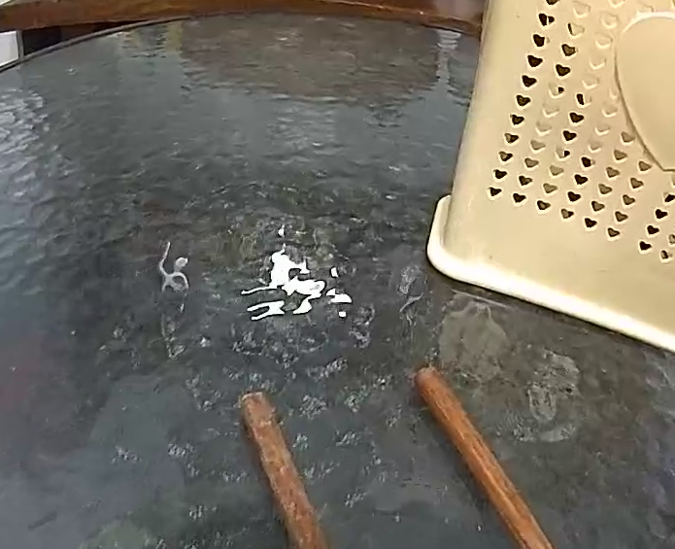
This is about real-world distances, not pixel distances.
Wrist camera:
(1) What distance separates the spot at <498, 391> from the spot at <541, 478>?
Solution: approx. 0.033 m
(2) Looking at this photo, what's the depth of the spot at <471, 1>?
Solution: approx. 0.784 m
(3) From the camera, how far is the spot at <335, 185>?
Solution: approx. 0.272 m
